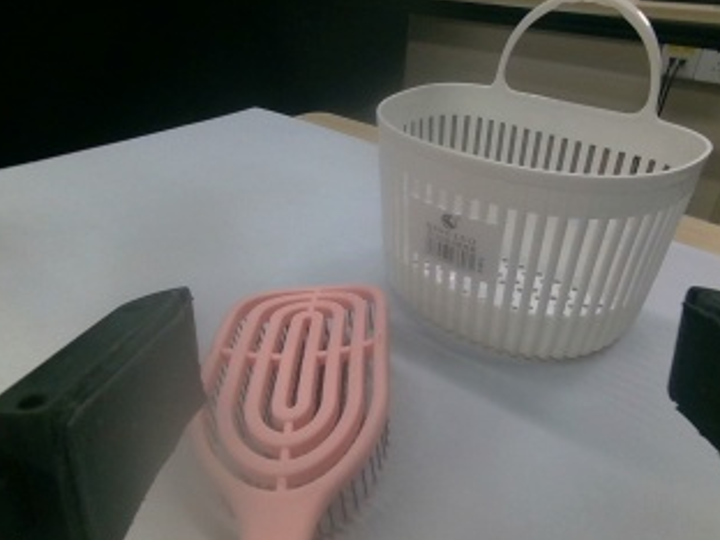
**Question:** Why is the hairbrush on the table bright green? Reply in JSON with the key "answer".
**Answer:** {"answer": "The hairbrush isn't green; it is pink."}

**Question:** Between the point at (x=308, y=250) and the point at (x=571, y=65), which is further from where the shot was taken?
**Answer:** I'd go with the point at (x=571, y=65).

**Question:** How far off is the brush located at (x=298, y=388) from whoever took this picture (mm)? No need to be exact.
**Answer:** Somewhere near 190 mm.

**Question:** How far is the brush located at (x=298, y=388) located from the basket located at (x=534, y=227) (mm)? No need to be exact.
**Answer:** Just about 113 mm.

**Question:** the depth at the basket located at (x=534, y=227) (mm)? No need to be exact.
**Answer:** Looks like 201 mm.

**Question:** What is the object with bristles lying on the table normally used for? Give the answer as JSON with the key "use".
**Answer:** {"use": "brushing and detangling hair"}

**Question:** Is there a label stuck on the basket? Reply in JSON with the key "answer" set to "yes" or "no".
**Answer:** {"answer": "yes"}

